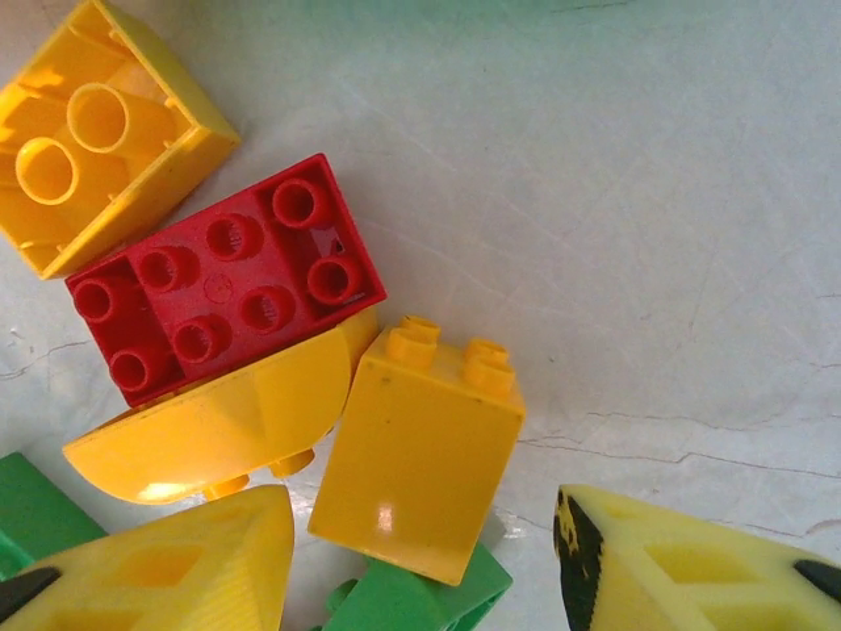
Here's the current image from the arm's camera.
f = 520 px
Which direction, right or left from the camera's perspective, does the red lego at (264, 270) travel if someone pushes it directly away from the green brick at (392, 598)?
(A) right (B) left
B

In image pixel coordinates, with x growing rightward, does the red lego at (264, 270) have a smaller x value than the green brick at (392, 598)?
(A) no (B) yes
B

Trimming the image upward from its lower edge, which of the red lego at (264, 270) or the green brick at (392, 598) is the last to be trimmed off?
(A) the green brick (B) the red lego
B

